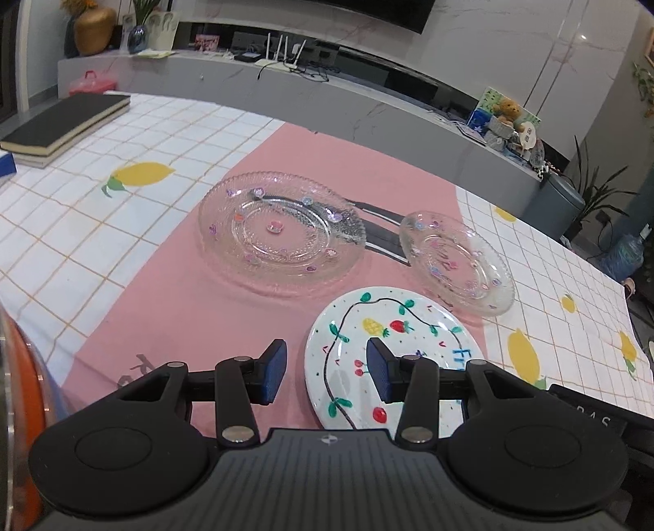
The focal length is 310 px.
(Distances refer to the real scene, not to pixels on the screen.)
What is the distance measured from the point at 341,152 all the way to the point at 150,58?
4.953 feet

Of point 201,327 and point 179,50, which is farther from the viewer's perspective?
point 179,50

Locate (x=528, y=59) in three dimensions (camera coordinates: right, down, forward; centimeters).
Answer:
(104.8, -111.4, 103.1)

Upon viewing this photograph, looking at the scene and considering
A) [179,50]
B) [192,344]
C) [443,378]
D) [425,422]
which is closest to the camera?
[425,422]

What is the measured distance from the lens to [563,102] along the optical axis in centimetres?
112.1

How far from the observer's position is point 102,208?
0.734ft

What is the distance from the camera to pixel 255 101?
1.26 metres

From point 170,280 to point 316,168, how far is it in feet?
0.77

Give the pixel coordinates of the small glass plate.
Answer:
[457, 261]

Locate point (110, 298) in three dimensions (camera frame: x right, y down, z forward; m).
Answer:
(-0.151, 0.018, 0.173)

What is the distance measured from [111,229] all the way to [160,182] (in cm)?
8.0

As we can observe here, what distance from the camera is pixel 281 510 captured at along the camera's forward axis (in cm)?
3.9

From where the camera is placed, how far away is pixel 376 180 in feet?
1.25

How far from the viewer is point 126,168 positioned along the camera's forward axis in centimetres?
26.9

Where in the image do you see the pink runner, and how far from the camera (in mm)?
(172, 302), 189 mm

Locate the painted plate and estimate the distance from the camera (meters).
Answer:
(357,347), 0.201 meters

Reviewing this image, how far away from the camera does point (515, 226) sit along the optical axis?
1.439 ft

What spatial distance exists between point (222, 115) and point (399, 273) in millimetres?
367

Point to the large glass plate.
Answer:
(283, 233)

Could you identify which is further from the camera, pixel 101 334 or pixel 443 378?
pixel 101 334

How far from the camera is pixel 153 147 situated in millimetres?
309
